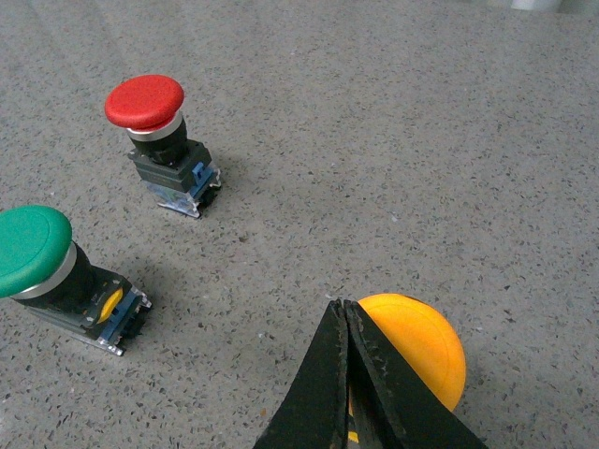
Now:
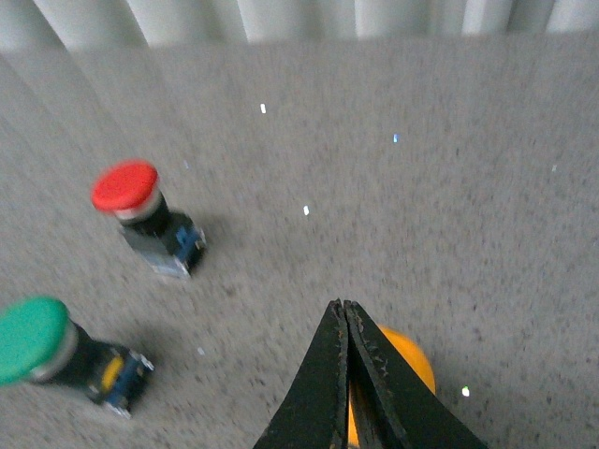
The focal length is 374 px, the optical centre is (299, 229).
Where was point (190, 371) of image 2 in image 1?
[193, 317]
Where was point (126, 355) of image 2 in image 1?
[126, 289]
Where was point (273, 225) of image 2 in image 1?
[295, 176]
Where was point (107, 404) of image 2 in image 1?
[98, 337]
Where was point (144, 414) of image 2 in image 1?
[138, 355]
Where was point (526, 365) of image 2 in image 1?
[557, 353]
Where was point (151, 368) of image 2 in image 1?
[149, 307]
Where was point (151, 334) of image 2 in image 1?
[151, 272]
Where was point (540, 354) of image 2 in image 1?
[573, 344]
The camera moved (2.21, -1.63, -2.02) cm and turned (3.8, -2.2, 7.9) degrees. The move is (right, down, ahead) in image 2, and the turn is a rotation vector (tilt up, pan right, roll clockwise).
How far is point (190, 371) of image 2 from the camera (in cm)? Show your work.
In image 1: (193, 317)
Lens distortion: small
With the camera's turn undone = (193, 317) rotated by (-3.8, 2.2, -7.9) degrees = (221, 356)
Parallax in x = 221 - 190 = 31 px
Pixels from centre = 221 - 299 = -78 px
Depth = (focal length * move right - pixels from centre * move ahead) / parallax = (374 * 2.21 - (-78) * (-2.02)) / 31 = (826.54 - 157.56) / 31 = 668.98 / 31 = 21.6 cm
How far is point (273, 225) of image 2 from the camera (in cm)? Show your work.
In image 1: (295, 176)
Lens distortion: small
With the camera's turn undone = (295, 176) rotated by (-3.8, 2.2, -7.9) degrees = (304, 201)
Parallax in x = 304 - 273 = 31 px
Pixels from centre = 304 - 299 = 5 px
Depth = (focal length * move right - pixels from centre * move ahead) / parallax = (374 * 2.21 - 5 * (-2.02)) / 31 = (826.54 - (-10.1)) / 31 = 836.64 / 31 = 27.0 cm
